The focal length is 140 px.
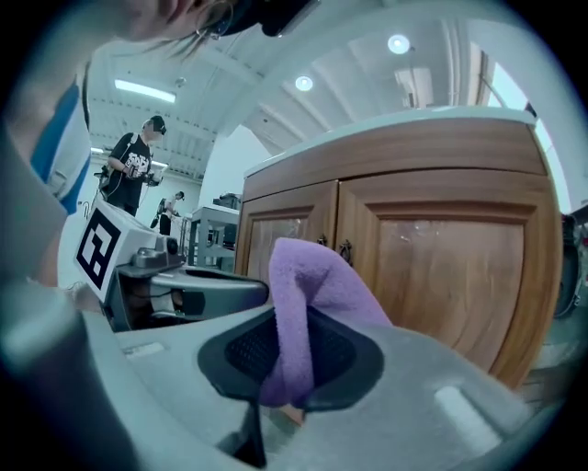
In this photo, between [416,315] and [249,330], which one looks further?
[416,315]

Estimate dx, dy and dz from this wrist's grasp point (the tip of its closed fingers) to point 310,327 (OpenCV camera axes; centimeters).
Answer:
(1.7, 0.6, -2.7)

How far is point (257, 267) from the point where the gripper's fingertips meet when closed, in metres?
0.208

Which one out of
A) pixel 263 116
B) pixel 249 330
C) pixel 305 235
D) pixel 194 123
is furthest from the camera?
pixel 263 116

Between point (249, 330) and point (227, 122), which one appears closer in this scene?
point (249, 330)

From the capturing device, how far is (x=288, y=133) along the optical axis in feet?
14.307

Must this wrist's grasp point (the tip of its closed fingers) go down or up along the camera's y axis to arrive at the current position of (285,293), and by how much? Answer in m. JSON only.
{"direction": "up", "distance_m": 0.018}

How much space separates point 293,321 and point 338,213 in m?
0.139

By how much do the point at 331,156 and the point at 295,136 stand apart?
18.435 feet

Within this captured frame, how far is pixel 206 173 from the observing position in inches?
95.47

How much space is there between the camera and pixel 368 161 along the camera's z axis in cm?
15.1

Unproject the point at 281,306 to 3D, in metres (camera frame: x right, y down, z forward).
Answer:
(-0.009, 0.042, 0.077)

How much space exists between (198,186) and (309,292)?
5976mm

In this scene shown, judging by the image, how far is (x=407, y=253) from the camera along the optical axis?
122 millimetres

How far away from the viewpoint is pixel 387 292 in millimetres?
131

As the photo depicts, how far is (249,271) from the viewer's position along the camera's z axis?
320mm

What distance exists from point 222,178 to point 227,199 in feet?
2.680

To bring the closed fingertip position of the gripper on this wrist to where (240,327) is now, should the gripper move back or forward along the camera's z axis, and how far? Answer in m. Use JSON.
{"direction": "back", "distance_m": 0.042}

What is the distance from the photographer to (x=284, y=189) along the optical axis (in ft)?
0.825

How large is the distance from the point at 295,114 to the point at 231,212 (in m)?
4.668

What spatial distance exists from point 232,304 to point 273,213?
7.69 inches

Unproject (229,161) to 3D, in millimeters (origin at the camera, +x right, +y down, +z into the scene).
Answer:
(-1569, -1766, 2836)

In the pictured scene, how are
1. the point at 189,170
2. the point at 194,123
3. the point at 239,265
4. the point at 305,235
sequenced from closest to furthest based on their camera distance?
the point at 305,235 → the point at 239,265 → the point at 194,123 → the point at 189,170

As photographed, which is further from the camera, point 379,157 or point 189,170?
point 189,170

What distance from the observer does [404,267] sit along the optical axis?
0.401 ft

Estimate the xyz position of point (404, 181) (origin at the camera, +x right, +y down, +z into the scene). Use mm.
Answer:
(118, -60, 122)

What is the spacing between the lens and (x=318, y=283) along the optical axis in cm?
8.9
